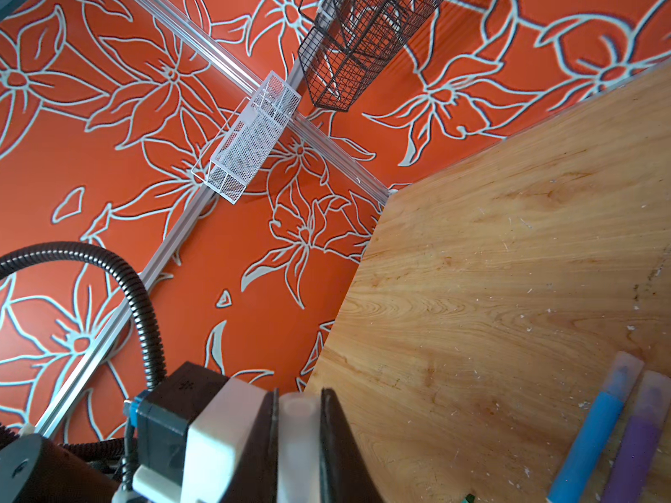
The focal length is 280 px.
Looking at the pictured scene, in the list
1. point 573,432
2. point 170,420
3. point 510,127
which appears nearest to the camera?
point 170,420

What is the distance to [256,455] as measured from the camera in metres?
0.063

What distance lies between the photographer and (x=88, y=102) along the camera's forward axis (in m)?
0.545

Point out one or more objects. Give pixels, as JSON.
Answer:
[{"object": "clear pen cap", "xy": [297, 435]}]

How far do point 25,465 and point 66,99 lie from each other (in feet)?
2.352

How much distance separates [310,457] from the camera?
2.60 inches

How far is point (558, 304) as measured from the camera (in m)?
0.338

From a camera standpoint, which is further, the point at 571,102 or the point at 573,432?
the point at 571,102

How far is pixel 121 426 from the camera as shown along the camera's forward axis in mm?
516

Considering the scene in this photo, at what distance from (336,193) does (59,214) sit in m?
0.649

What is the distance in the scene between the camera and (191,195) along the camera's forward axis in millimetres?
628

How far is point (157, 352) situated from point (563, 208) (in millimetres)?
467

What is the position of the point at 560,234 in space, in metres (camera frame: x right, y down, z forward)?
(0.268, -0.020, 0.380)

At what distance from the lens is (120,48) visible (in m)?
0.587

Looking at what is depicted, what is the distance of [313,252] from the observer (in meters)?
0.763

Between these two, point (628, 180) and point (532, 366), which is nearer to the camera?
point (532, 366)

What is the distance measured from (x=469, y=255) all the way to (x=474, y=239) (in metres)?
0.029

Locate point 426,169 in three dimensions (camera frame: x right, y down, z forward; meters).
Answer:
(0.223, -0.195, 0.743)
